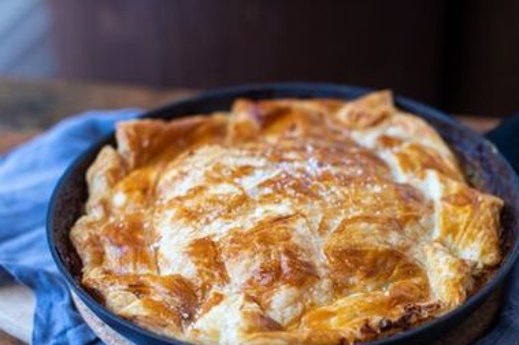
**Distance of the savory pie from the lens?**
about 28.4 inches

